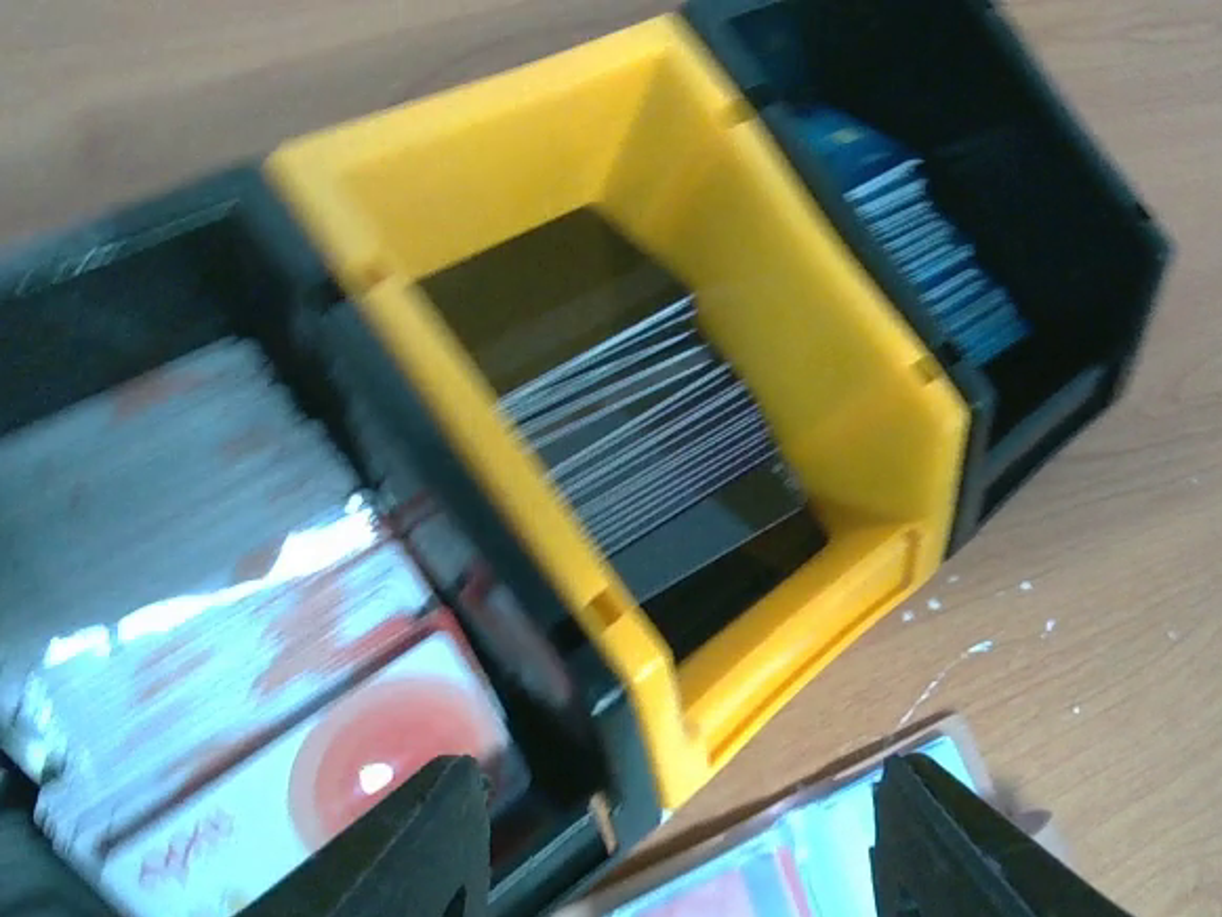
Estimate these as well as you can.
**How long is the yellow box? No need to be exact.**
18 cm

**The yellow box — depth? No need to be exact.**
24 cm

